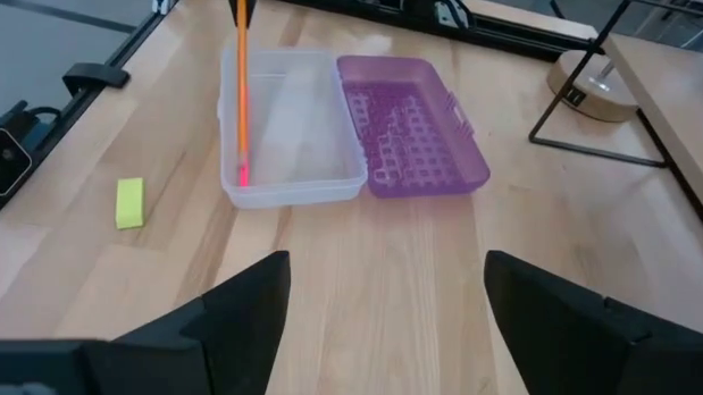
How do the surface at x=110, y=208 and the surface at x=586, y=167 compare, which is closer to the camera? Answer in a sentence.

The closer one is the surface at x=110, y=208.

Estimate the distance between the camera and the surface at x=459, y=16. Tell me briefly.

Roughly 23.2 inches.

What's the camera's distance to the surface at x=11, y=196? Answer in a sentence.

The camera is 12.0 inches from the surface at x=11, y=196.

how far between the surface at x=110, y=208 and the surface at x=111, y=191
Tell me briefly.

Close to 0.7 inches.

